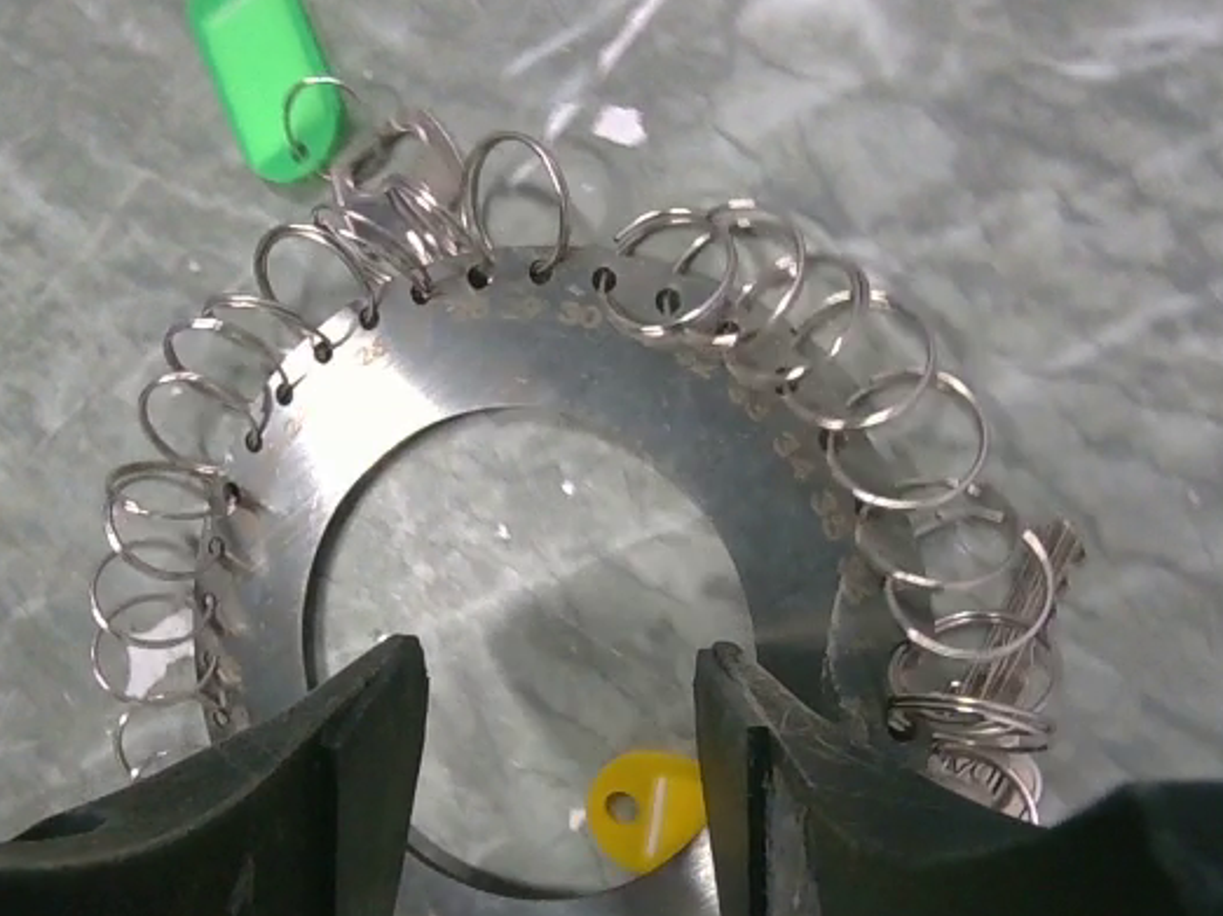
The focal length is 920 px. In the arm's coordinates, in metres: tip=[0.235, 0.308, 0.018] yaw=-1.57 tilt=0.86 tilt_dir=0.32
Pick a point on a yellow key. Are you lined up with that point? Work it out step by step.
Yellow key: at (643, 809)
Where the gripper would land if lowered straight down: (598, 640)
Gap right in the picture ≈ 0.008 m
Gap up in the picture ≈ -0.028 m
Picture right, in the arm's axes = (cos(yaw), sin(yaw)) = (cos(-1.57), sin(-1.57)) = (0.001, -1.000)
Picture up, in the arm's axes = (-sin(yaw), cos(yaw)) = (1.000, 0.001)
Move = gap right * picture right + gap up * picture up = 0.008 * (0.001, -1.000) + (-0.028) * (1.000, 0.001) = (-0.028, -0.008) m
Goal = tip + move = (0.235, 0.308) + (-0.028, -0.008) = (0.207, 0.300) m
Distance to move = sqrt((-0.028)^2 + (-0.008)^2) = 0.029 m
Lined up (within 0.02 m)? 0.029 >= 0.02, so no
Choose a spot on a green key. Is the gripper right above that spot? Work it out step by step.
Green key: at (254, 36)
Where the gripper would land if lowered straight down: (598, 640)
Gap right in the picture ≈ -0.066 m
Gap up in the picture ≈ 0.109 m
Picture right, in the arm's axes = (cos(yaw), sin(yaw)) = (cos(-1.57), sin(-1.57)) = (0.001, -1.000)
Picture up, in the arm's axes = (-sin(yaw), cos(yaw)) = (1.000, 0.001)
Move = gap right * picture right + gap up * picture up = -0.066 * (0.001, -1.000) + 0.109 * (1.000, 0.001) = (0.109, 0.066) m
Goal = tip + move = (0.235, 0.308) + (0.109, 0.066) = (0.344, 0.374) m
Distance to move = sqrt(0.109^2 + 0.066^2) = 0.127 m
Lined up (within 0.02 m)? 0.127 >= 0.02, so no
